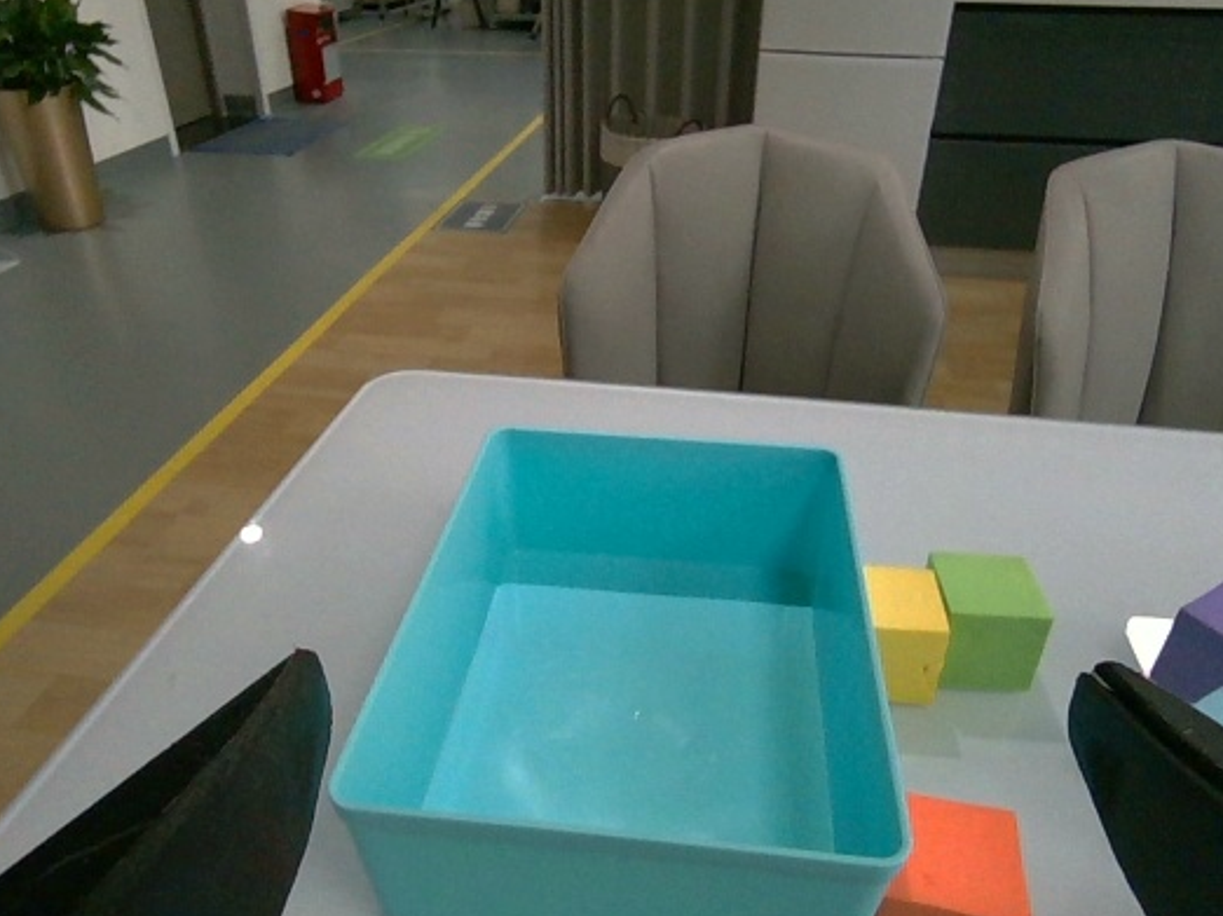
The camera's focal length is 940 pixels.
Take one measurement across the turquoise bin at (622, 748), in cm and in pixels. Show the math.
Real size: about 24.0 cm
Edge pixels: (382, 664), (890, 723)
Apparent size = sqrt((890 - 382)^2 + (723 - 664)^2) = 511 px
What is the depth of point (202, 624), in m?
0.64
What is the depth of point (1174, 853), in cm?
8.5
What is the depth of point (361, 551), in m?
0.71
